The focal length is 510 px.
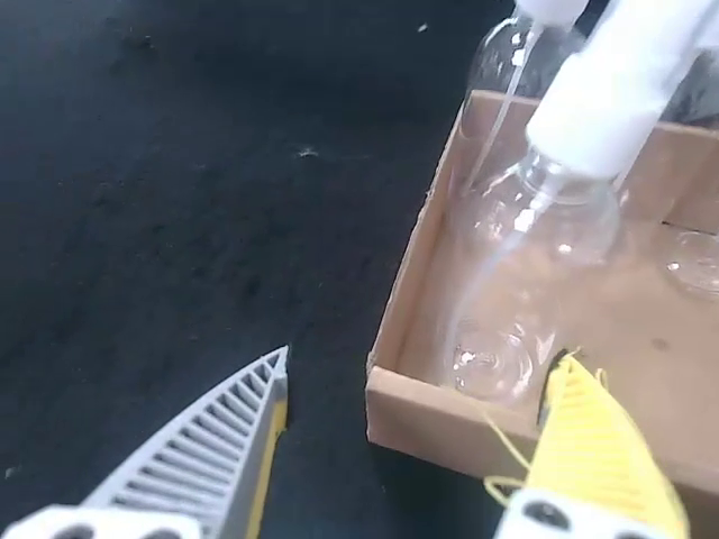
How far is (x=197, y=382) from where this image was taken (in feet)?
0.691

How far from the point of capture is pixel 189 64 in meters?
0.336

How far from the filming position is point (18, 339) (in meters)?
0.224

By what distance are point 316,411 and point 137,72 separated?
25.7cm

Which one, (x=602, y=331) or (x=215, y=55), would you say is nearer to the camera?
(x=602, y=331)

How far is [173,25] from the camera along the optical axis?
368mm

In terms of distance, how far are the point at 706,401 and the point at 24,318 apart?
28.8cm

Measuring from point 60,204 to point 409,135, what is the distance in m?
0.191

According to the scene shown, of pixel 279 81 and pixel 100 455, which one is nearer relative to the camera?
pixel 100 455

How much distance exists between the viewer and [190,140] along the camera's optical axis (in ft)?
0.958

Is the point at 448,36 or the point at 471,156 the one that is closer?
the point at 471,156

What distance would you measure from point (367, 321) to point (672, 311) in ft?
0.433

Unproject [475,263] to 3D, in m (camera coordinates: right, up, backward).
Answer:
(0.061, 0.000, -0.240)

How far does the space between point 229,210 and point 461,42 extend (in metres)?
0.195

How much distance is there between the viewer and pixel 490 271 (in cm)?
23.8

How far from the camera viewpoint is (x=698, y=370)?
20.7 cm

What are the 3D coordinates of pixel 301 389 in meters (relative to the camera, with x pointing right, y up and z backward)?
(-0.018, -0.051, -0.208)

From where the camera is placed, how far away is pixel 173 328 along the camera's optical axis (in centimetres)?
22.5

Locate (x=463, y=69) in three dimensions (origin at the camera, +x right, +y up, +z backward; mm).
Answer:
(73, 122, -321)

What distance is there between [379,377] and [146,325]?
12.2 centimetres

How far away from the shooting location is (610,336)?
0.714 feet
